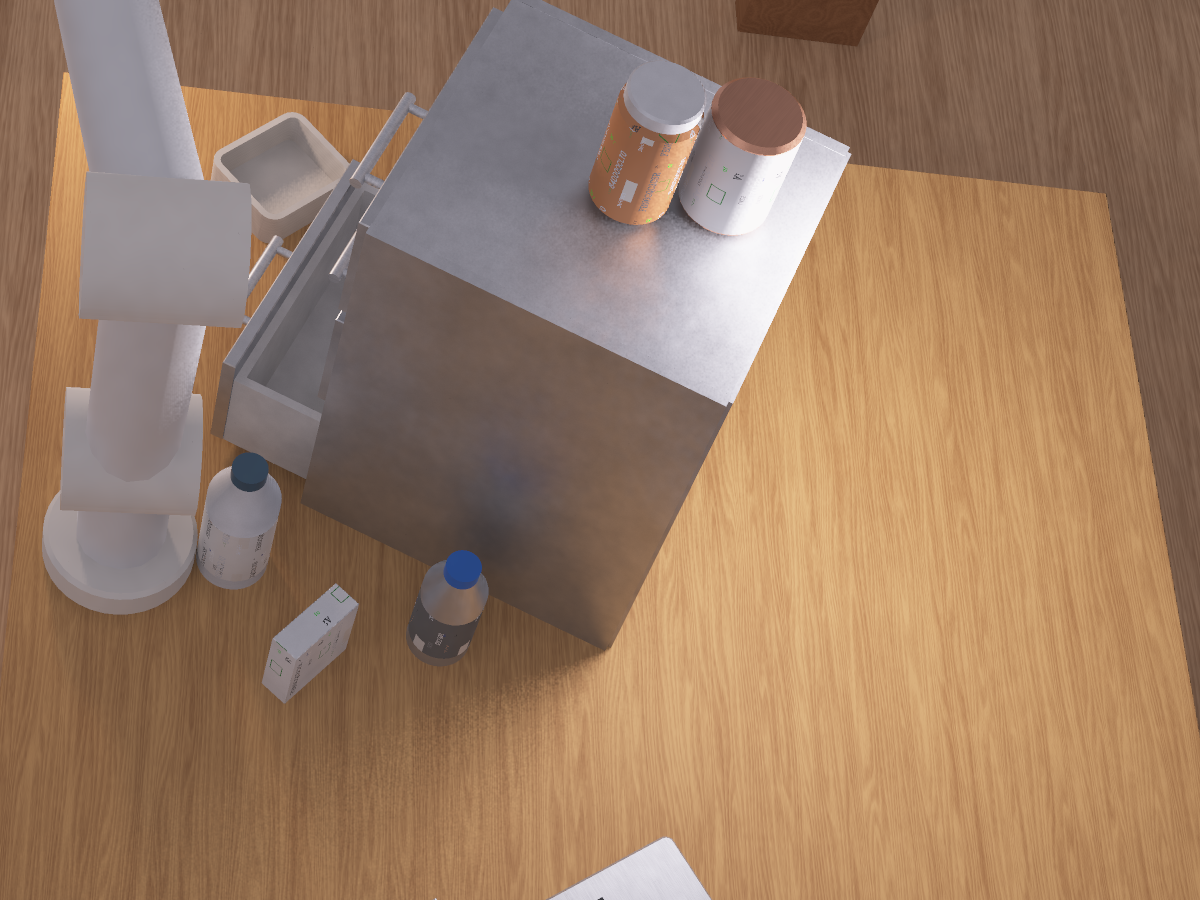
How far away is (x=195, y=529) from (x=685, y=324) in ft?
1.649

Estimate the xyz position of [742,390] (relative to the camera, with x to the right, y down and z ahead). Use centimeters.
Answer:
(13.6, -5.7, 237.0)

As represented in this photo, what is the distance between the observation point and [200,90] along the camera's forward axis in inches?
94.99

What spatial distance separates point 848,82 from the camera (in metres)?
3.632

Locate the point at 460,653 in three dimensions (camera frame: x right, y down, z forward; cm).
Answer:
(-12.0, 17.5, 213.9)

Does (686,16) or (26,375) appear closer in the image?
(26,375)

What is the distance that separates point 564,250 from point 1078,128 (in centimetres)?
196.2

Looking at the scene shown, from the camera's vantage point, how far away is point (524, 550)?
2.116m

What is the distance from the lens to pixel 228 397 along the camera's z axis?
2144mm

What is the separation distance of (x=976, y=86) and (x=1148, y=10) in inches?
14.30

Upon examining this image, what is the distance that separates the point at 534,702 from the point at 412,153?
50.7 centimetres

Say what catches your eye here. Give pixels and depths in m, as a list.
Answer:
- can (741,155): 1.853 m

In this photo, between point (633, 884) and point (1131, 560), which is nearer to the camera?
point (633, 884)

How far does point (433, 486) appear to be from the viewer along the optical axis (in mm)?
2094

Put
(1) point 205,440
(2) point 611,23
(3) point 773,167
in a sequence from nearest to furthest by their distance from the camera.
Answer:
(3) point 773,167 < (1) point 205,440 < (2) point 611,23

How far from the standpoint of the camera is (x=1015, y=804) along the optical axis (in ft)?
7.225

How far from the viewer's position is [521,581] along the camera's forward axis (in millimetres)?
2156

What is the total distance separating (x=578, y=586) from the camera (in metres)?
2.126
